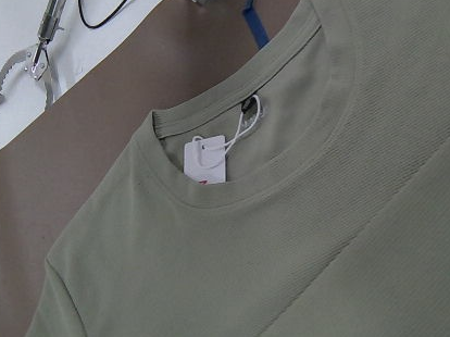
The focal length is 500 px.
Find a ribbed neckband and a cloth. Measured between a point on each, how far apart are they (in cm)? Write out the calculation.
Ribbed neckband: pixel (319, 11), depth ≈ 35.1 cm
Cloth: pixel (388, 285), depth ≈ 30.5 cm
Offset across the image ≈ 18.7 cm
Depth offset = 35.1 − 30.5 = 4.6 cm
Straight-line distance = √(offset across the image² + depth offset²) = √(18.7² + 4.6²) = 19.3 cm
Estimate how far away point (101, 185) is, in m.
0.443
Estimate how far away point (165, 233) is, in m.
0.399
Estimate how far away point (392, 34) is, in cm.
32.3
